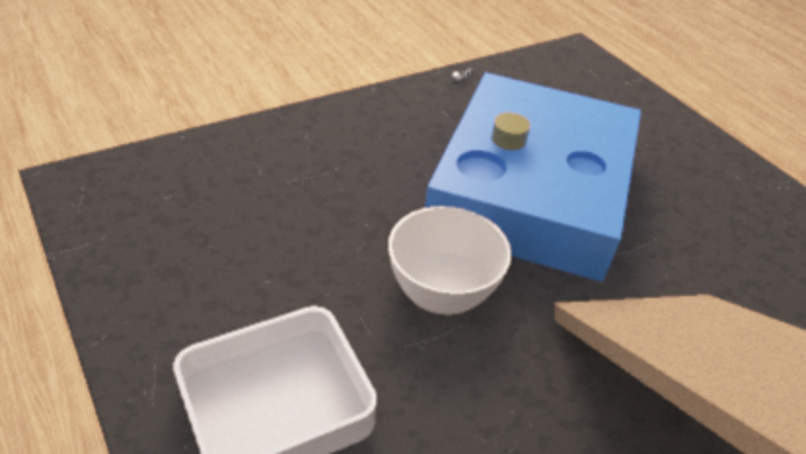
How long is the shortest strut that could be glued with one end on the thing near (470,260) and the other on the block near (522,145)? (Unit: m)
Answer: 0.005m
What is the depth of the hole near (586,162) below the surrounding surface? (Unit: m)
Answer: 0.007m
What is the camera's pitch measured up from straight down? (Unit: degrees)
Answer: 47 degrees
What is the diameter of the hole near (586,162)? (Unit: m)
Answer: 0.030m
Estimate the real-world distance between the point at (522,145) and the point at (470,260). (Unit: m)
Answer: 0.101m
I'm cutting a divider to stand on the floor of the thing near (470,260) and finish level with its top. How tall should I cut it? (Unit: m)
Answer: 0.032m
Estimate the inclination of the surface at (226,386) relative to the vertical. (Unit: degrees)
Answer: 90 degrees
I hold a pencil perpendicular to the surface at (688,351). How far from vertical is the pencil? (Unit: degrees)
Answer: 36 degrees
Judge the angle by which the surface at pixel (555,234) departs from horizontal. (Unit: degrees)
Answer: 90 degrees
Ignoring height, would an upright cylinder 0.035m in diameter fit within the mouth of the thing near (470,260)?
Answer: yes
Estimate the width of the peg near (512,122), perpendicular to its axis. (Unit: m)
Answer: 0.028m
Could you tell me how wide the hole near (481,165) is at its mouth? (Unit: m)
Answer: 0.037m
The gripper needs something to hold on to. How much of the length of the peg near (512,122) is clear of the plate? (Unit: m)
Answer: 0.016m
